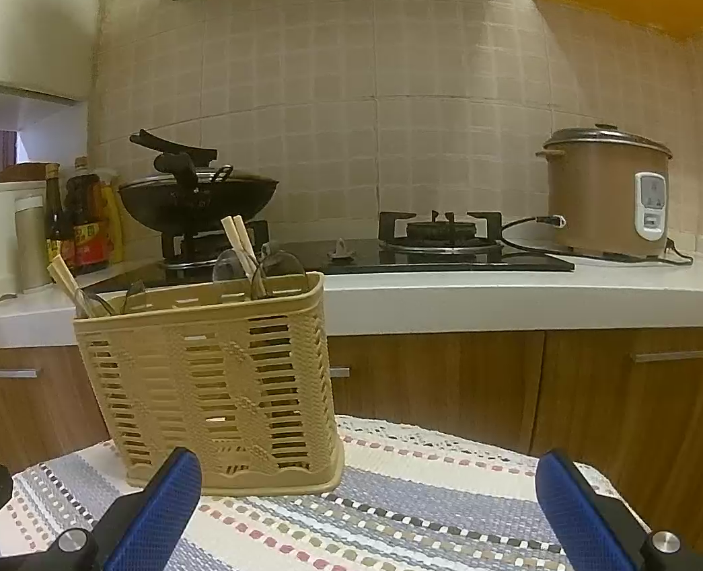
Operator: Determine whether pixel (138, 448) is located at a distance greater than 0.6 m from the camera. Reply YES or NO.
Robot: NO
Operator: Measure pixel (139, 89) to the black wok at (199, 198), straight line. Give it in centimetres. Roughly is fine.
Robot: 64 cm
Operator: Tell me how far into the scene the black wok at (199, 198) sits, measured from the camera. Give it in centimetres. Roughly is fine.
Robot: 62 cm
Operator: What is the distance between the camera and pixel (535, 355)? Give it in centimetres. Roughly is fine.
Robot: 45 cm
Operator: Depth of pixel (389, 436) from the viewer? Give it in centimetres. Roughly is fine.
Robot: 33 cm
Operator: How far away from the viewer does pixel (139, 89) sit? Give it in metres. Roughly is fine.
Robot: 0.96 m
